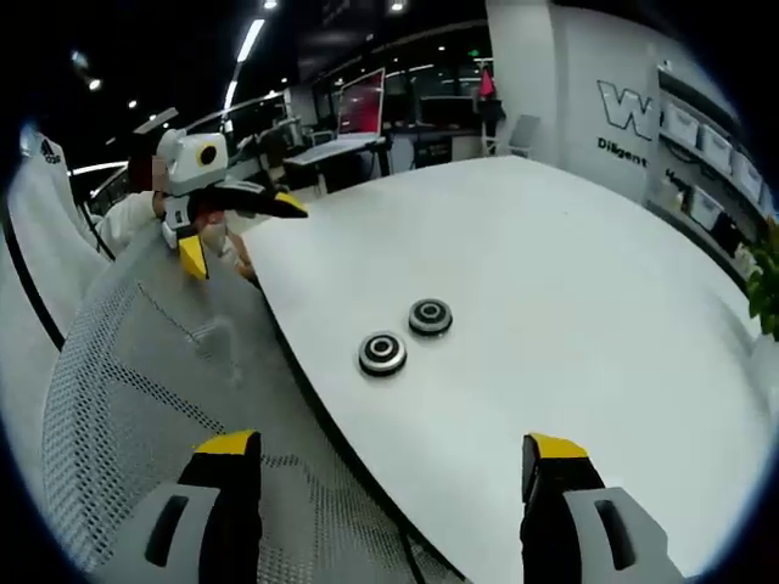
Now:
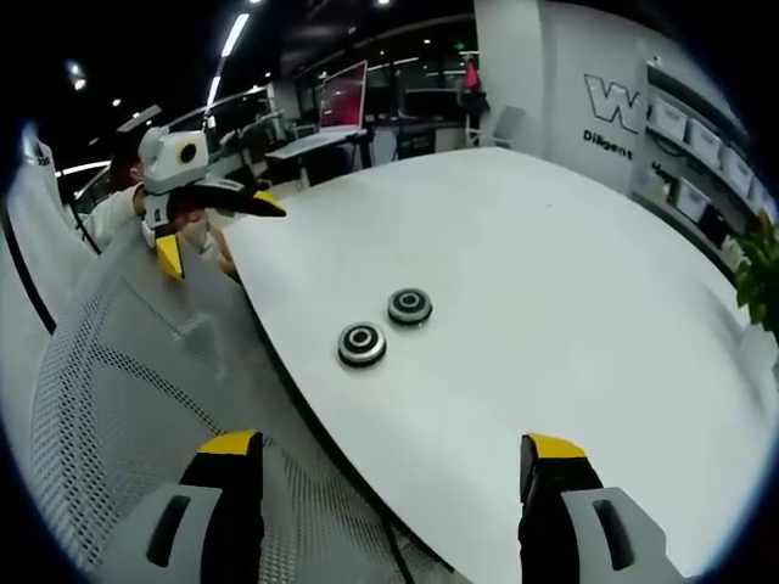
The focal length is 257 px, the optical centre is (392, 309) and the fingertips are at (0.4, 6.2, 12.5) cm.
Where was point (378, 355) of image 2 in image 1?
[398, 365]
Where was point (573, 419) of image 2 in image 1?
[585, 426]
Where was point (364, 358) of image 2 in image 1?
[385, 367]
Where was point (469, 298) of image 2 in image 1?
[488, 309]
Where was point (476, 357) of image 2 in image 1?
[494, 367]
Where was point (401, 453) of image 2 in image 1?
[418, 463]
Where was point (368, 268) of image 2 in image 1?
[388, 277]
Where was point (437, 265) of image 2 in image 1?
[456, 275]
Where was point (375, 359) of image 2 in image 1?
[395, 369]
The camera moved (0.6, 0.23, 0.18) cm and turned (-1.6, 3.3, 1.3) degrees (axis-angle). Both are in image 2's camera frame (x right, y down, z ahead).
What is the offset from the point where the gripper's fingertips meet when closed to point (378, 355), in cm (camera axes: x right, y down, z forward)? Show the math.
In image 1: (398, 365)
Lens distortion: small
Corrected for the turn = (398, 365) rotated by (1.6, -3.3, -1.3) degrees = (384, 358)
Parallax in x = 384 - 378 = 6 px, too small to triangulate
Depth by eye ≈ 22.0 cm
Right of the camera = (x - centre x) * depth / focal length = (378 - 392) * 22.0 / 257 = -1.2 cm
Down from the camera = (y - centre y) * depth / focal length = (355 - 309) * 22.0 / 257 = 3.9 cm
From the fingertips = (right, down, depth) - fingertips = (-1.2, 3.9, 22.0) - (0.4, 6.2, 12.5) = (-1.6, -2.3, 9.5) cm
Between the fingers? no
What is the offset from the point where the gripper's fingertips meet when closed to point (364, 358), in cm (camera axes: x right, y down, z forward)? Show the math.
In image 1: (385, 367)
Lens distortion: small
Corrected for the turn = (385, 367) rotated by (1.6, -3.3, -1.3) degrees = (371, 360)
Parallax in x = 371 - 364 = 7 px, too small to triangulate
Depth by eye ≈ 21.4 cm
Right of the camera = (x - centre x) * depth / focal length = (364 - 392) * 21.4 / 257 = -2.3 cm
Down from the camera = (y - centre y) * depth / focal length = (358 - 309) * 21.4 / 257 = 4.1 cm
From the fingertips = (right, down, depth) - fingertips = (-2.3, 4.1, 21.4) - (0.4, 6.2, 12.5) = (-2.7, -2.1, 8.9) cm
Between the fingers? no
